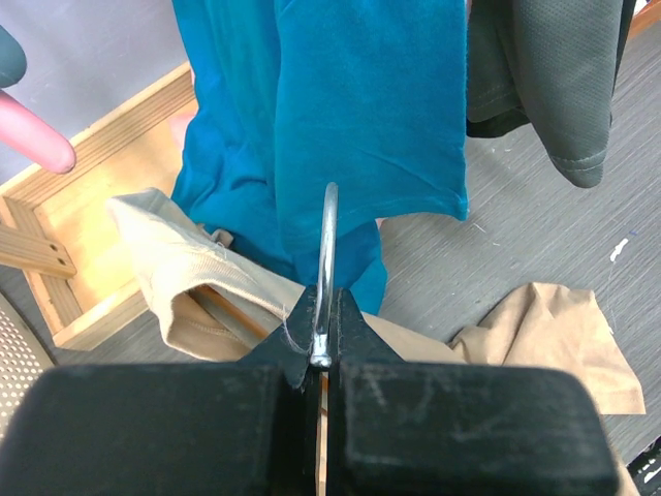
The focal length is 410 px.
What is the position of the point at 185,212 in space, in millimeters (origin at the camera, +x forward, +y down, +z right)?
(480, -44, -173)

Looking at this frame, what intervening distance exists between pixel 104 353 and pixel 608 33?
544 mm

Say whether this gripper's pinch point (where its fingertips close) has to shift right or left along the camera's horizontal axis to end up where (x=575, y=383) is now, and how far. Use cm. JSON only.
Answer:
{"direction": "right", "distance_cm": 2.4}

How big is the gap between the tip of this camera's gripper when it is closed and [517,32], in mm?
144

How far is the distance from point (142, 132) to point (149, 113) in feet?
0.104

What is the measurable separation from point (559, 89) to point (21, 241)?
528mm

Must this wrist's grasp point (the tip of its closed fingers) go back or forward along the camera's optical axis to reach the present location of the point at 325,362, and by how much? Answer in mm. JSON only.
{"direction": "back", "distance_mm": 63}

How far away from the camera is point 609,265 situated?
1.456 feet

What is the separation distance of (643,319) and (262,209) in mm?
420

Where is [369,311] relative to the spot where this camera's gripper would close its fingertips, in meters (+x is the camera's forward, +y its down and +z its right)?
(0.280, 0.048, 0.043)

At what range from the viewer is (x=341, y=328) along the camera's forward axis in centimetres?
10.3

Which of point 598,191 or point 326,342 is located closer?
point 326,342

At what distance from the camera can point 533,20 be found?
16.7 centimetres

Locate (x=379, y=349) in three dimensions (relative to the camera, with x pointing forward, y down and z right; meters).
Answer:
(0.089, 0.022, 0.011)

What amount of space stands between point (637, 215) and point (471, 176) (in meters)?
0.189

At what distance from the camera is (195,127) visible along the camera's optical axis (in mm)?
488

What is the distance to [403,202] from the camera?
10.35 inches

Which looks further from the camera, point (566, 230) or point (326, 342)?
point (566, 230)

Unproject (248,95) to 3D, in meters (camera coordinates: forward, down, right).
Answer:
(0.311, -0.119, -0.063)

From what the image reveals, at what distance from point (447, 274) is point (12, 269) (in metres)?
0.559

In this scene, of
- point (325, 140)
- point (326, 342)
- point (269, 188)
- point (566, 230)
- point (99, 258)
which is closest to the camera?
point (326, 342)

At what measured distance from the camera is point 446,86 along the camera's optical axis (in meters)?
0.158

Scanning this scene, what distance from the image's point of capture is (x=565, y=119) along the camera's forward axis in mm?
189

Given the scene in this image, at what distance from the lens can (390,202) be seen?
0.262 meters

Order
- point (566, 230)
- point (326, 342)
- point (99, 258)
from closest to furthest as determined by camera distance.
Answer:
1. point (326, 342)
2. point (566, 230)
3. point (99, 258)

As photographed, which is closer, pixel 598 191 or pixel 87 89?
pixel 598 191

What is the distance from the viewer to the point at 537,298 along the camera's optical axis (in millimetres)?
415
